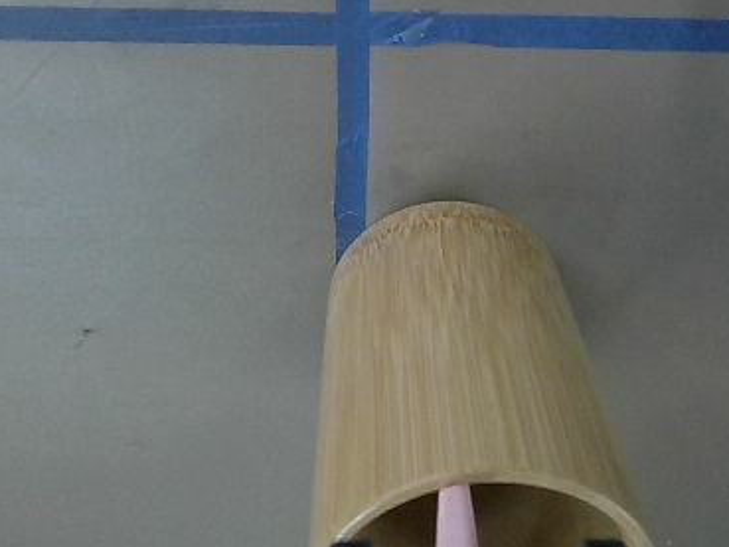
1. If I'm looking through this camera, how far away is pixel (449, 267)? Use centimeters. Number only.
26.4
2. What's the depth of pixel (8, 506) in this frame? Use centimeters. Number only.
37.5
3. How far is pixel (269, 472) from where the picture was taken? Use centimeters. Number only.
36.3
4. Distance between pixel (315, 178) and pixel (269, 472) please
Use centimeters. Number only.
13.0
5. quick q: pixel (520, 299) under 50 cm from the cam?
yes
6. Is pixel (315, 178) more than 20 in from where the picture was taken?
no
